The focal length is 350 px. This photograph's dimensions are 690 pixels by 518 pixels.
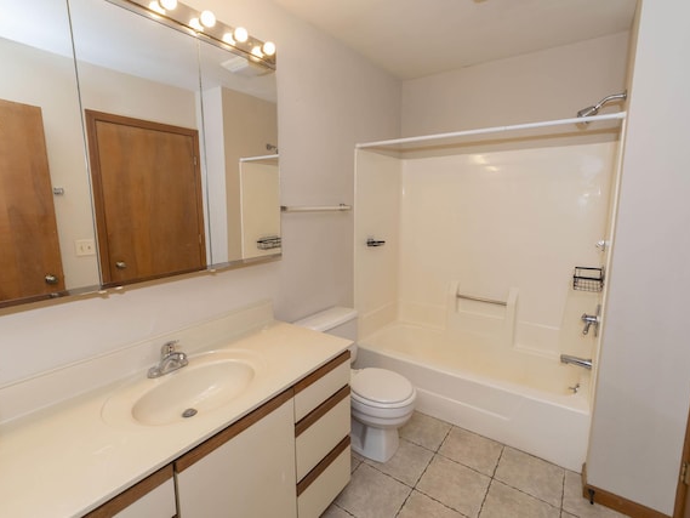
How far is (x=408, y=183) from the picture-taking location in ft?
9.90

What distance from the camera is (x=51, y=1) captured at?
1.09 metres

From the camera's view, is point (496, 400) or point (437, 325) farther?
point (437, 325)

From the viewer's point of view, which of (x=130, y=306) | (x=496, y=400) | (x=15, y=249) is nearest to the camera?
(x=15, y=249)

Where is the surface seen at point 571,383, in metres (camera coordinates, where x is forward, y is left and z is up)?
(2.31, -1.51, -0.83)

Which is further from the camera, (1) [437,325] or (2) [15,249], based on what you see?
(1) [437,325]

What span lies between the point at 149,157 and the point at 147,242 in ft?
1.09

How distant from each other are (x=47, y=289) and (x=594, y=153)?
2926 mm

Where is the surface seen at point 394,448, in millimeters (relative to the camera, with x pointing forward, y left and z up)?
(2020, -291, -1107)

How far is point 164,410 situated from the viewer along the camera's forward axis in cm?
130

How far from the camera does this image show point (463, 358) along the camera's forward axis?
283 centimetres

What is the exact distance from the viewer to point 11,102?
1007 millimetres

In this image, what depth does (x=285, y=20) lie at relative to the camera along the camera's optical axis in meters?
1.84

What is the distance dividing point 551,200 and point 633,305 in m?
1.13

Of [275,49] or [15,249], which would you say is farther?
[275,49]

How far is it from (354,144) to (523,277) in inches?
62.7

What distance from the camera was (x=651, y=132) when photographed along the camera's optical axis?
1.40 m

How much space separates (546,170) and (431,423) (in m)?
1.91

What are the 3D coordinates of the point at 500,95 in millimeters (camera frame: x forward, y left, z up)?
(2541, -1142, 1204)

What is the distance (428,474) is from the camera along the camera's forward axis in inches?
73.5

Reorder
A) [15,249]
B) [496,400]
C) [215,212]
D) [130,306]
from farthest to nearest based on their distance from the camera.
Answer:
[496,400] → [215,212] → [130,306] → [15,249]

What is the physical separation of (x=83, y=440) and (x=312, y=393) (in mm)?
741

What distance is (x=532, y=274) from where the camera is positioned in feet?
8.40
